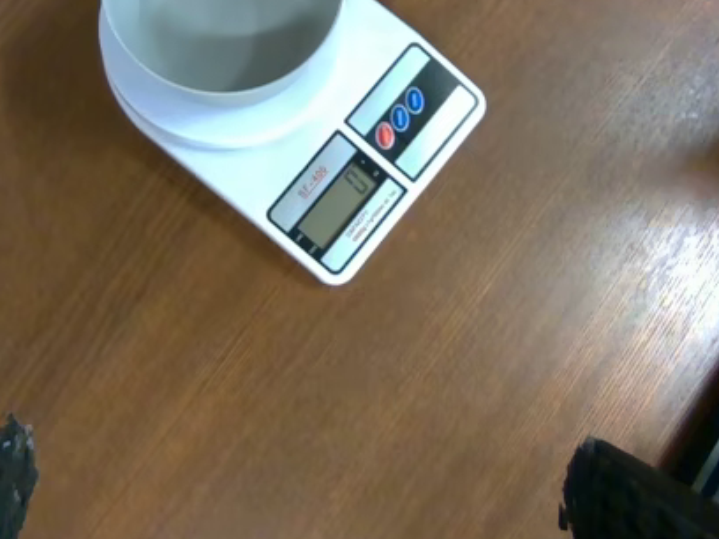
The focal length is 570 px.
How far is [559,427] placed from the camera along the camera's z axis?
358 millimetres

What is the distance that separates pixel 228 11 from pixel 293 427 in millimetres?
244

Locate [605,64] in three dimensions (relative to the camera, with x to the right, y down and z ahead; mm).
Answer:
(161, -136, 389)

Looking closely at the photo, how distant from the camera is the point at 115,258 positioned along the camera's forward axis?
0.336 meters

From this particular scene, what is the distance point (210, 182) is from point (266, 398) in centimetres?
13.2

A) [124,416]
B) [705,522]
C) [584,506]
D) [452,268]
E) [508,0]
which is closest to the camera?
[705,522]

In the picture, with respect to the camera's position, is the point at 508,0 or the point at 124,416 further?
the point at 508,0

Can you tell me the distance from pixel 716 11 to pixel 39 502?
0.533 metres

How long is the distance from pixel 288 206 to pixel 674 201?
249 mm

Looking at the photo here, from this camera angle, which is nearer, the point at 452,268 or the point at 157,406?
the point at 157,406

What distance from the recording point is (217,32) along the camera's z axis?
31.6cm

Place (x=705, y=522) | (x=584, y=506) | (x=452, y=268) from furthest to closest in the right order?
(x=452, y=268) > (x=584, y=506) > (x=705, y=522)

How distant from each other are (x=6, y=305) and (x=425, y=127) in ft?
0.901

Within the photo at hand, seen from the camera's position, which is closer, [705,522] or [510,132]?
[705,522]

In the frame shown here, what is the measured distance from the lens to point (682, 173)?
0.387 metres

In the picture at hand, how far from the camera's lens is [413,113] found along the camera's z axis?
1.146 feet

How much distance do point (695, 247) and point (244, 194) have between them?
0.942 feet

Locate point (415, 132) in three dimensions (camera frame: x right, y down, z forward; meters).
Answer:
(0.033, -0.083, 0.349)

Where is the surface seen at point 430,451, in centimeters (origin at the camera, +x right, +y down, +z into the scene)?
(4.1, 10.9, 34.7)

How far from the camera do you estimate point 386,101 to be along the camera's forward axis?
1.135ft

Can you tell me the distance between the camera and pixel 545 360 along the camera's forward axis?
362 mm

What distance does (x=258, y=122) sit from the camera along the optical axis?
317 millimetres

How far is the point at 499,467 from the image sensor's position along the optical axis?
0.351m
